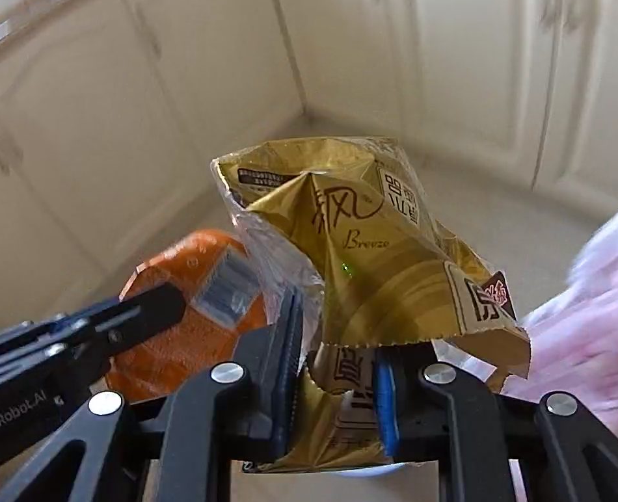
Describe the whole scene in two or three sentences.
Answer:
A black gripper is holding a crumpled, shiny gold wrapper printed with the word "Breeze" and some Chinese characters. An orange wrapper is behind it to the left, and something pink and crinkled is at the right edge. Cream-coloured cabinet doors meet in a corner in the background.
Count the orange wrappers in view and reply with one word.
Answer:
One
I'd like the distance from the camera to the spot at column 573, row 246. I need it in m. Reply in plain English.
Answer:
I'd estimate 0.856 metres.
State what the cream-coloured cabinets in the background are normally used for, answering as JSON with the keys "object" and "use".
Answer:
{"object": "cream-coloured cabinets", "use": "storing household items"}
